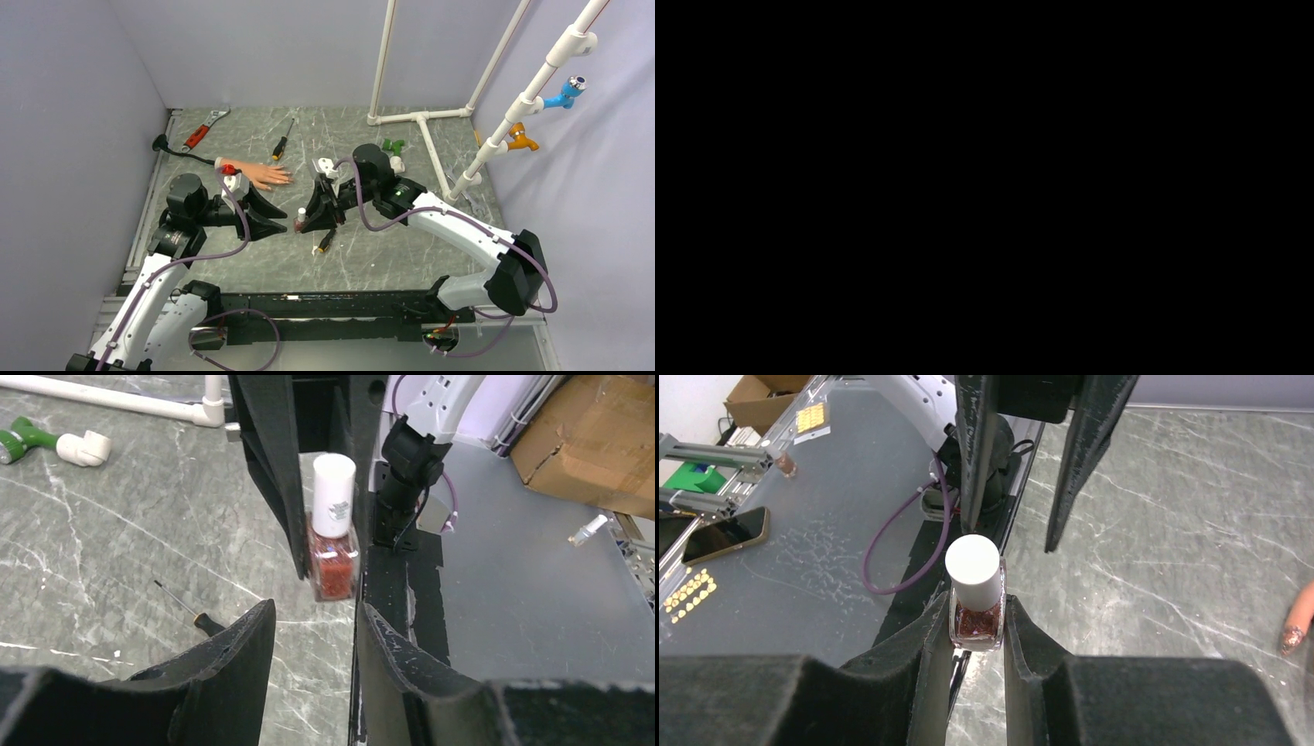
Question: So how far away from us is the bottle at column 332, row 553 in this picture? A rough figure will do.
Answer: ~15 cm

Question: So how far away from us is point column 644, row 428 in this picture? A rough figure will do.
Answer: ~62 cm

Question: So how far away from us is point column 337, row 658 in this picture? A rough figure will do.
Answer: ~43 cm

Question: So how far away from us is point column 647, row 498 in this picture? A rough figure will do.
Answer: ~70 cm

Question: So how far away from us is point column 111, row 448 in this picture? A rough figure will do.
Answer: ~56 cm

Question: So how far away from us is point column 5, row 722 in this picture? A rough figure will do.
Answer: ~3 cm

